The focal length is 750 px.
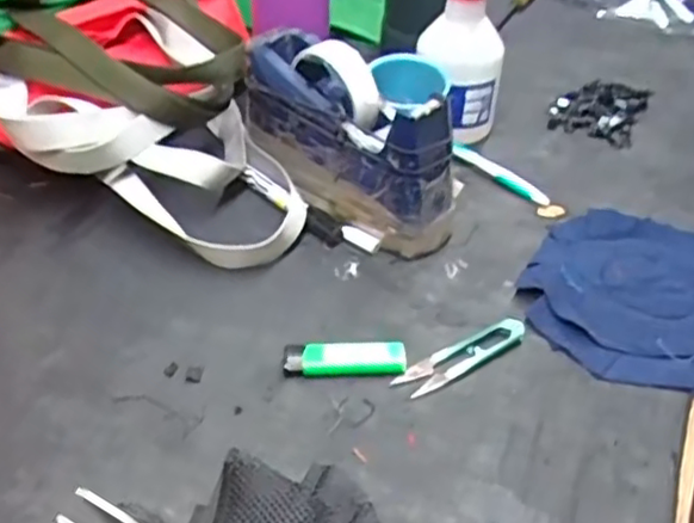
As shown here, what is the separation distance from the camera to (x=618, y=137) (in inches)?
28.54

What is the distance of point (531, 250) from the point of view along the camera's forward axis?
0.594 m

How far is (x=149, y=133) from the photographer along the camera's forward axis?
24.10 inches

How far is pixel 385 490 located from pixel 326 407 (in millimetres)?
68

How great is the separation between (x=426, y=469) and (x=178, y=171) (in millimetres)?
310

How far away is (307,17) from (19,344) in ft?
1.385

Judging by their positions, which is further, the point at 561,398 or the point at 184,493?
the point at 561,398

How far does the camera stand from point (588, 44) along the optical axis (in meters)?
0.856

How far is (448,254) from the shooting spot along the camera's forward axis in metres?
0.592

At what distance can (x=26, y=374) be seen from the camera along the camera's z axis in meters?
0.496

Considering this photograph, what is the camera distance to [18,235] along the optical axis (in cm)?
60.0

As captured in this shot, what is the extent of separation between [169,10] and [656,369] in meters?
0.524

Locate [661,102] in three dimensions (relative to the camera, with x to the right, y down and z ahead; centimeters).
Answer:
(31.9, -16.2, 76.3)

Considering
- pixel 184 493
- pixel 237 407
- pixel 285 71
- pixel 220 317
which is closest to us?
pixel 184 493

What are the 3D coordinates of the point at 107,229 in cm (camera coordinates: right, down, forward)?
(-19.5, -2.6, 60.4)

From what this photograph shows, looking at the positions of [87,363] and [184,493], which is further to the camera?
[87,363]

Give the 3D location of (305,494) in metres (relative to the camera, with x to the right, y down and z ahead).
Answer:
(-0.023, 0.132, 0.429)

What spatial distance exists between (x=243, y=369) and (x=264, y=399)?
0.090ft

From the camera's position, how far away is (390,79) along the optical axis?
65.6cm

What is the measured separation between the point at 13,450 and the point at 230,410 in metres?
0.131

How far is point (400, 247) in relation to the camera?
0.587 m

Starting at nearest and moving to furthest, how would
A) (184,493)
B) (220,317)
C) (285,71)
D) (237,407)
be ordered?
1. (184,493)
2. (237,407)
3. (220,317)
4. (285,71)

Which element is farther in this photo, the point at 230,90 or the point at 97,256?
the point at 230,90
